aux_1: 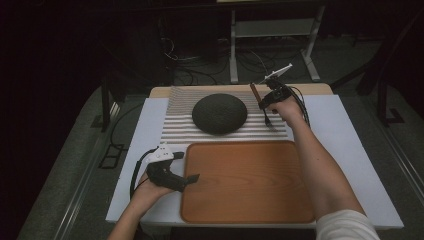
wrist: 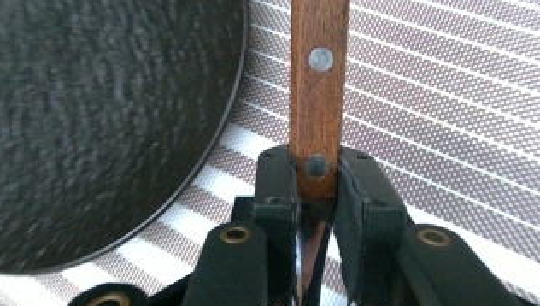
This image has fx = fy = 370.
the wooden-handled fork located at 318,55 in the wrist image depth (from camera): 79 millimetres
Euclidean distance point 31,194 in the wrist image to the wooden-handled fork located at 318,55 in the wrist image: 173 millimetres
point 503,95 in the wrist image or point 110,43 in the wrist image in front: point 503,95 in the wrist image
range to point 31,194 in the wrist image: 187 millimetres
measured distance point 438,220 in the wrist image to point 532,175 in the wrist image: 40 millimetres
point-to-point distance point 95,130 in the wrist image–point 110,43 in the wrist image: 49 millimetres
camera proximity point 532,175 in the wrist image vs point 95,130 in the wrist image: point 532,175 in the wrist image
